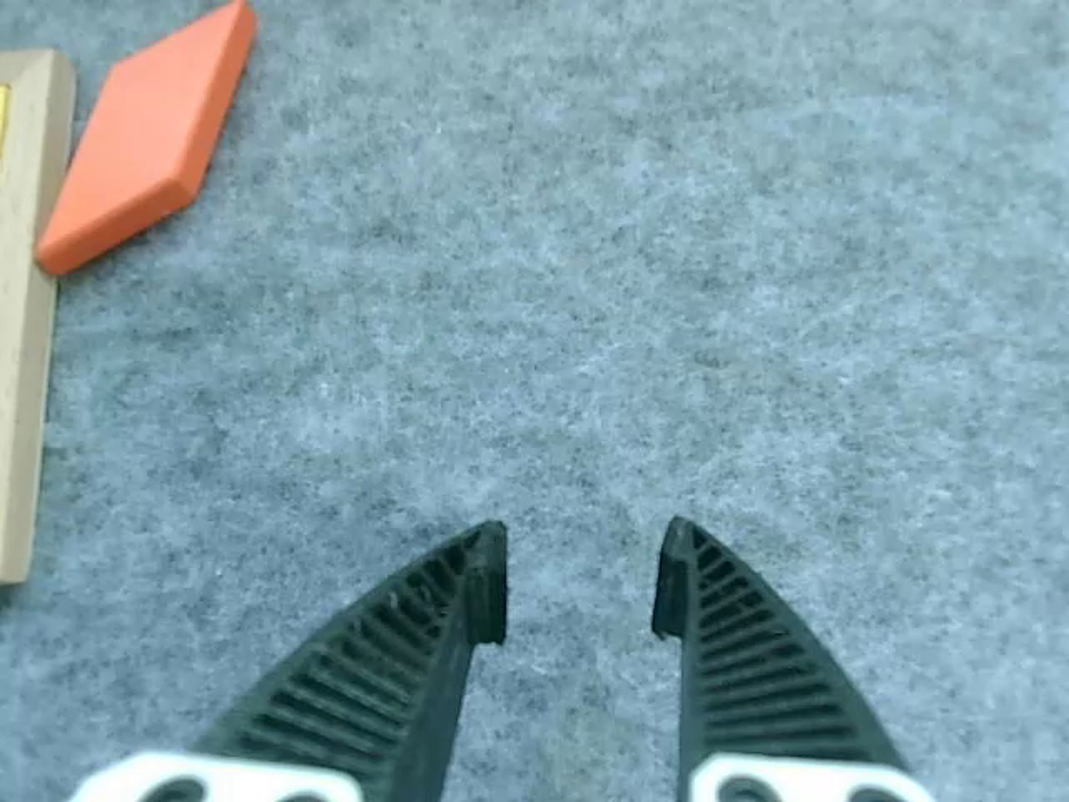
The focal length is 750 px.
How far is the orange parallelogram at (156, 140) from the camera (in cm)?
16.1
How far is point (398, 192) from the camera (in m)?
0.168
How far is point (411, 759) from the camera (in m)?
0.087
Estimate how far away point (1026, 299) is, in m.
0.154
